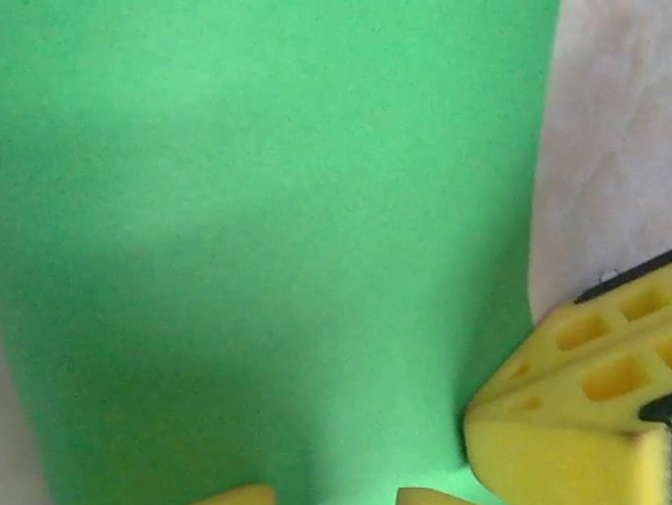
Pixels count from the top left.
Camera-to-spot at pixel 615,182 range? About 5.9 inches.
Going by depth from the camera, is the spot at pixel 169,180 the nearer one relative to the spot at pixel 554,48? Write 1 for yes and 0 for no. 1
Under 2 inches from the camera, the green paper seen at 244,188? Write 1 for yes and 0 for no. 0
I want to know how far the spot at pixel 161,281 is from the camera. That's 3.3 inches.
